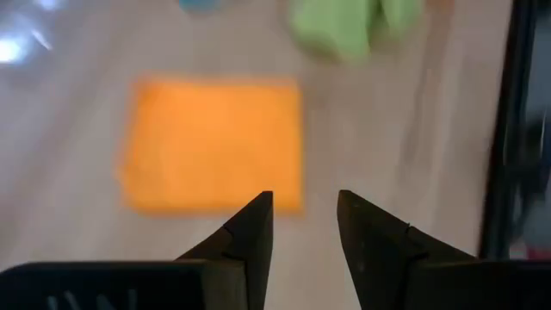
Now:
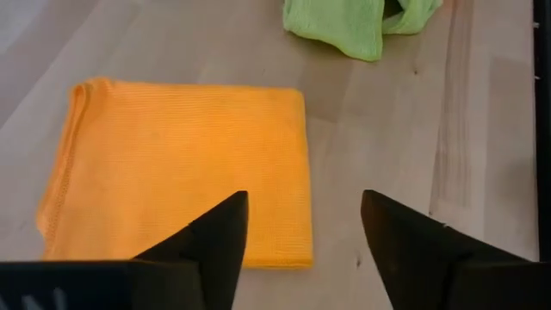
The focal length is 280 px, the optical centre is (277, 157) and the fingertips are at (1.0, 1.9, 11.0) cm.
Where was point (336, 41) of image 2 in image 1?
[329, 44]
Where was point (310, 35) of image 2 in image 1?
[309, 39]
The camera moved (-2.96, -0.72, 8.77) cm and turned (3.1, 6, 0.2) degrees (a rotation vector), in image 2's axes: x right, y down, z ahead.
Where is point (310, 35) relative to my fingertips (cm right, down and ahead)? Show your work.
Same point in image 1: (309, 39)
Lens distortion: small
With the camera's turn undone = (309, 39) rotated by (-3.1, -6, -0.2) degrees = (279, 57)
Disparity in x = 279 − 310 = -31 px
Pixels from centre = 279 − 277 = 2 px
Depth = (focal length × move right − pixels from centre × move ahead) / disparity = (280 × (-2.96) − 2 × 8.77) / (-31) = (-828.8 − 17.54) / (-31) = -846.34 / (-31) = 27.3 cm
Right of the camera = (x − centre x) × depth / focal length = (310 − 277) × 27.3 / 280 = 3.2 cm
Down from the camera = (y − centre y) × depth / focal length = (35 − 157) × 27.3 / 280 = -11.9 cm
From the fingertips = (right, down, depth) − fingertips = (3.2, -11.9, 27.3) − (1.0, 1.9, 11.0) = (2.2, -13.8, 16.3) cm
Between the fingers? no
